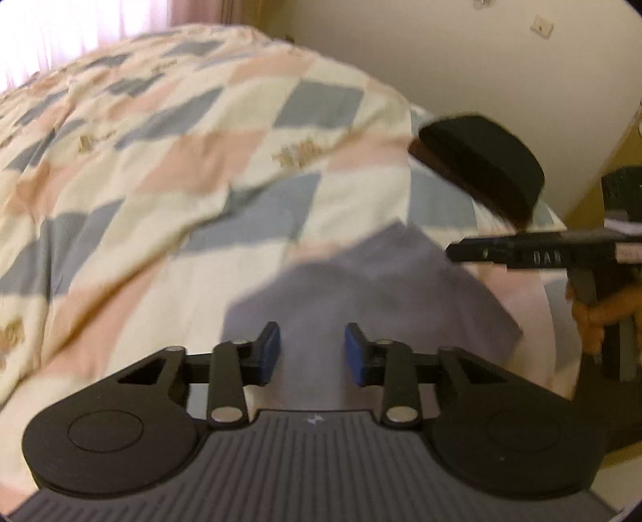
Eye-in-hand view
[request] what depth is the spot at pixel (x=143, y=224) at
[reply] approximately 29.1 cm
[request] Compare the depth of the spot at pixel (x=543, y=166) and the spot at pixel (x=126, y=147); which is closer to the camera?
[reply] the spot at pixel (x=126, y=147)
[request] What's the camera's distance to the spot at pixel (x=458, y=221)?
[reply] approximately 39.1 cm
